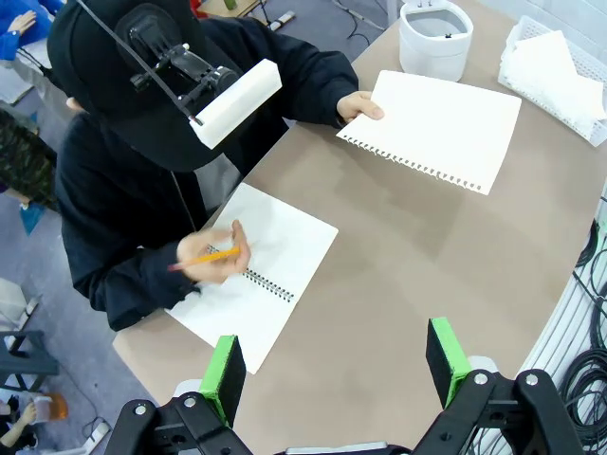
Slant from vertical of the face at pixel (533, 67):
79°
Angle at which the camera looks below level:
70°
